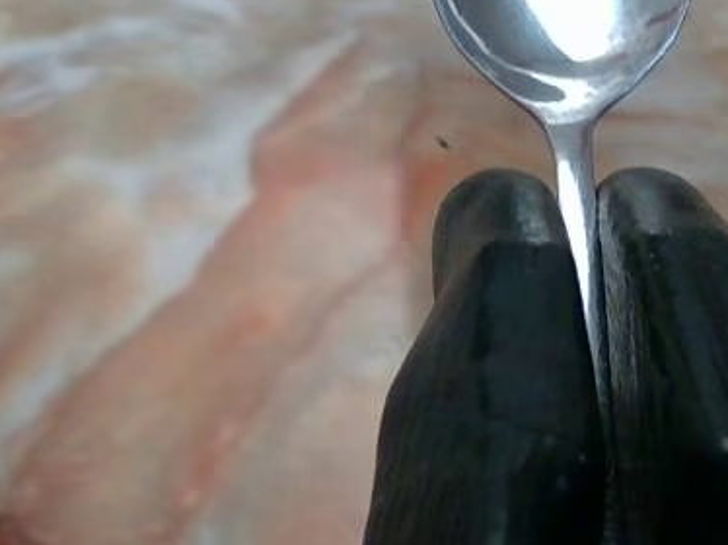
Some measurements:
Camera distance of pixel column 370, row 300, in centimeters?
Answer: Roughly 17.7 centimeters.
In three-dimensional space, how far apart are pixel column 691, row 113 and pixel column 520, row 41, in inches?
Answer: Best guess: 4.7 inches.
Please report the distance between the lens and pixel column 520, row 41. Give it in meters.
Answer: 0.114 meters from the camera.
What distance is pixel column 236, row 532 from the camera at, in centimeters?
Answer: Maybe 15.1 centimeters.
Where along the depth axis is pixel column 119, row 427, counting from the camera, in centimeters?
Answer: That's 16.3 centimeters.
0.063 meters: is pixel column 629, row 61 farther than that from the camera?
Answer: Yep
